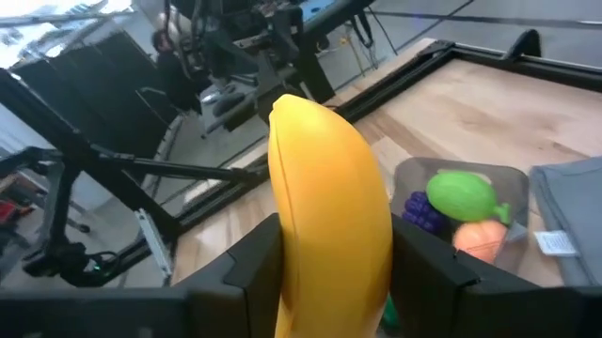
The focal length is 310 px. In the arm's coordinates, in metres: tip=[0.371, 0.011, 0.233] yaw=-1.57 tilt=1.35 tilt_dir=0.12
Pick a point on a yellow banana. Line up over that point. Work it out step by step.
Yellow banana: pixel (330, 207)
Going straight down, the gripper lands at: (331, 221)
Gap right in the picture ≈ 0.008 m
Gap up in the picture ≈ -0.017 m, after correcting for the viewing angle (in raw pixels, the point is above the landing spot)
Picture right, in the arm's axes = (cos(yaw), sin(yaw)) = (cos(-1.57), sin(-1.57)) = (0.001, -1.000)
Picture up, in the arm's axes = (-sin(yaw), cos(yaw)) = (1.000, 0.001)
Move = gap right × picture right + gap up × picture up = 0.008 × (0.001, -1.000) + (-0.017) × (1.000, 0.001) = (-0.017, -0.008) m
Goal = tip + move = (0.371, 0.011) + (-0.017, -0.008) = (0.354, 0.003) m
Distance to move = √((-0.017)² + (-0.008)²) = 0.019 m
Lined up to begin with (within 0.02 m)? 0.019 < 0.02, so yes
